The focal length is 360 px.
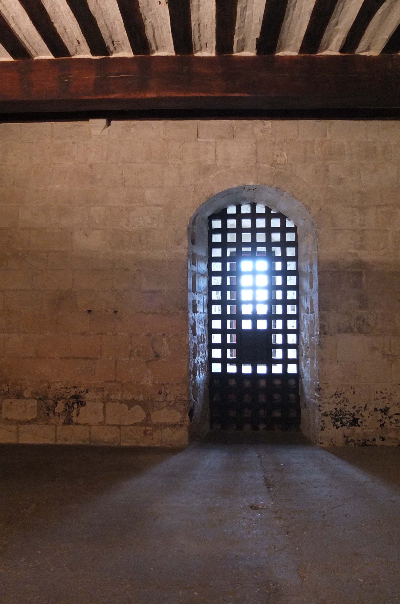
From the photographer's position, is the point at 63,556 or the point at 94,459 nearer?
the point at 63,556

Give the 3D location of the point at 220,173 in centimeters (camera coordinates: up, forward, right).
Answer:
(137, 385, 22)

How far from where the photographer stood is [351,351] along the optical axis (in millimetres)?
3742

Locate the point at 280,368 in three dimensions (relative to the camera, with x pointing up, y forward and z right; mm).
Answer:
(-800, 4355, 962)

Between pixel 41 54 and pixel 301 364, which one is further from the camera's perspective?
pixel 301 364

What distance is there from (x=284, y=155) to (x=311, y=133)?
375 mm

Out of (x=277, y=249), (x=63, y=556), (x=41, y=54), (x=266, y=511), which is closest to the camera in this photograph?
(x=63, y=556)

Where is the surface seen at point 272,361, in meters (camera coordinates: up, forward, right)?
(-0.71, 4.36, 0.87)

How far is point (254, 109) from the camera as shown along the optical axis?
386cm

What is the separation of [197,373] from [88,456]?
136 cm

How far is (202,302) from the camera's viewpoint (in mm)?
4273

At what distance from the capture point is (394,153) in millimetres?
3850

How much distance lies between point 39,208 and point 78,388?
198 centimetres

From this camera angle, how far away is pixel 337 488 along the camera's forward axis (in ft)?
9.18

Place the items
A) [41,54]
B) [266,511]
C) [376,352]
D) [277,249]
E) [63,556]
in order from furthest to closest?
1. [277,249]
2. [376,352]
3. [41,54]
4. [266,511]
5. [63,556]

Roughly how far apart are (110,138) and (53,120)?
26.6 inches

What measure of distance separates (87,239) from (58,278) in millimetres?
518

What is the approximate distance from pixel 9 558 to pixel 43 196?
3275mm

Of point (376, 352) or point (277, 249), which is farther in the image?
point (277, 249)

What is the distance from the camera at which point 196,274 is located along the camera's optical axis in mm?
4105

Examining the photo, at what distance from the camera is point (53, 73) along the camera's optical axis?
3211 millimetres

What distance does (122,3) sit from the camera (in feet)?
8.61

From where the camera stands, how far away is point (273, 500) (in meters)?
2.62
